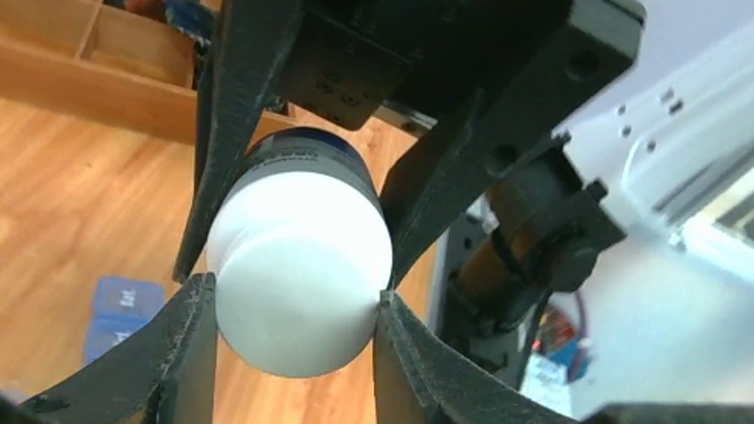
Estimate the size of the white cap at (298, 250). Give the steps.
Real span ≈ 5.0 cm
Opposite edges: (284, 172), (320, 373)
Span in the image = sqrt((320 - 284)^2 + (373 - 172)^2) = 204 px
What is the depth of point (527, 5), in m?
0.150
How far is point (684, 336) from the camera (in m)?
0.588
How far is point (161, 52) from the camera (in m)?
0.520
